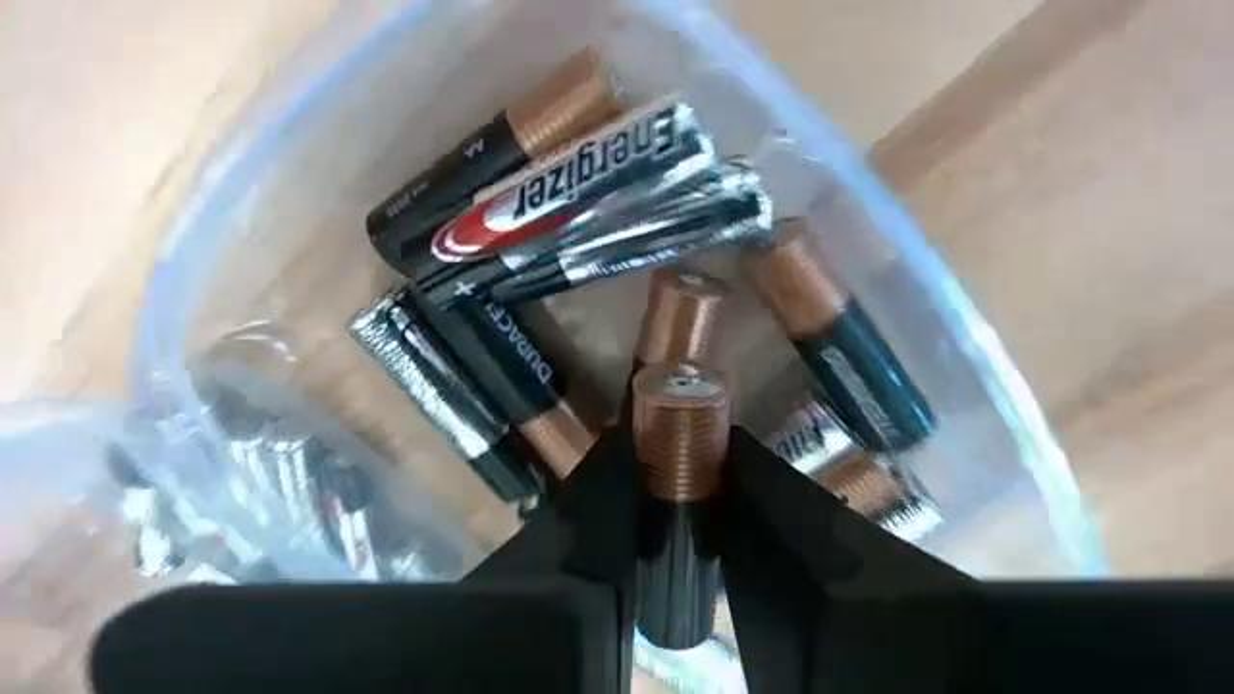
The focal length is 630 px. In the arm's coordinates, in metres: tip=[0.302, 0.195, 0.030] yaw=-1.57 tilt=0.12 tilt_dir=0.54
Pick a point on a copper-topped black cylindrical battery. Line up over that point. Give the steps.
Copper-topped black cylindrical battery: at (567, 105)
Spot straight below the gripper: (678, 460)
Error right in the image ≈ -0.020 m
Error up in the image ≈ 0.060 m
Image right, in the arm's axes = (cos(yaw), sin(yaw)) = (cos(-1.57), sin(-1.57)) = (0.001, -1.000)
Image up, in the arm's axes = (-sin(yaw), cos(yaw)) = (1.000, 0.001)
Move = error right × image right + error up × image up = -0.020 × (0.001, -1.000) + 0.060 × (1.000, 0.001) = (0.060, 0.020) m
Target = tip + move = (0.302, 0.195) + (0.060, 0.020) = (0.362, 0.215) m
Distance to move = √(0.060² + 0.020²) = 0.063 m
Lined up before the move (within 0.02 m)? 0.063 ≥ 0.02, so no
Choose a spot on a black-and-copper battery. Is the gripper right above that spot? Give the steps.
Black-and-copper battery: at (679, 388)
Spot straight below the gripper: (678, 460)
Error right in the image ≈ -0.001 m
Error up in the image ≈ 0.019 m
Image right, in the arm's axes = (cos(yaw), sin(yaw)) = (cos(-1.57), sin(-1.57)) = (0.001, -1.000)
Image up, in the arm's axes = (-sin(yaw), cos(yaw)) = (1.000, 0.001)
Move = error right × image right + error up × image up = -0.001 × (0.001, -1.000) + 0.019 × (1.000, 0.001) = (0.019, 0.001) m
Target = tip + move = (0.302, 0.195) + (0.019, 0.001) = (0.321, 0.196) m
Distance to move = √(0.019² + 0.001²) = 0.019 m
Lined up (within 0.02 m)? 0.019 < 0.02, so yes
